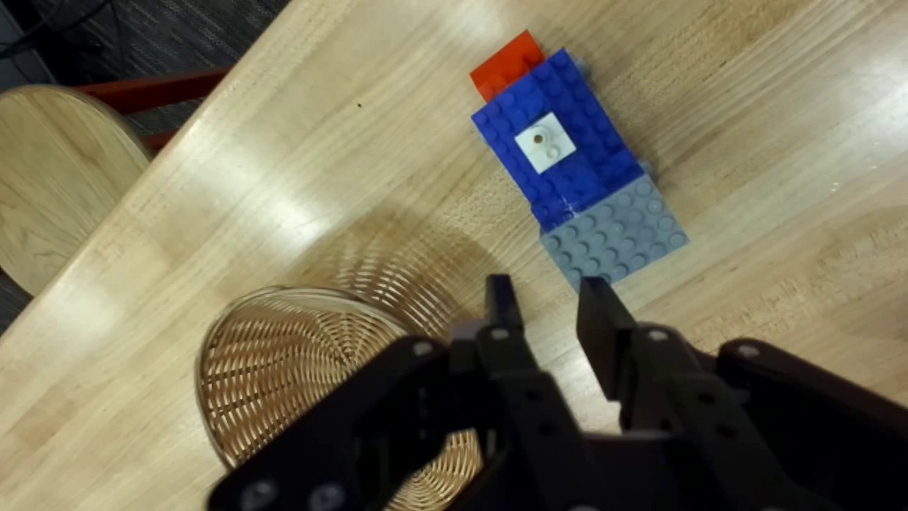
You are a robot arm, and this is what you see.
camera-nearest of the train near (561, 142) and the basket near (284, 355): train
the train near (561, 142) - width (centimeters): 4
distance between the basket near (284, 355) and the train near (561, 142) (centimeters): 22
